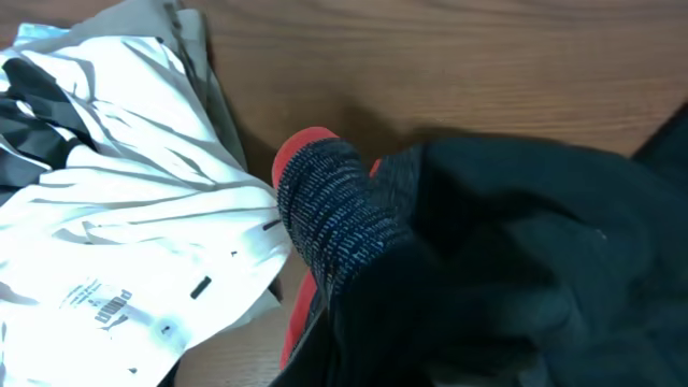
> Give the depth of the khaki garment near (x=189, y=31) relative to the camera. (Unit: meters)
0.30 m
> Looking at this photo, what's the depth of the white shirt near (x=118, y=215) in meters?
0.19 m
> how far between the white shirt near (x=118, y=215) and the spot at (x=657, y=280)
(Unit: meters)
0.39 m
> Which would the camera see as farther away: the spot at (x=657, y=280) or the spot at (x=22, y=198)?
the spot at (x=657, y=280)
> Depth-wise, how much farther is the spot at (x=171, y=195) than the spot at (x=366, y=301) in meters?
0.11 m
> Can you tell if the spot at (x=401, y=166) is more than 0.1 m away from the camera?
yes
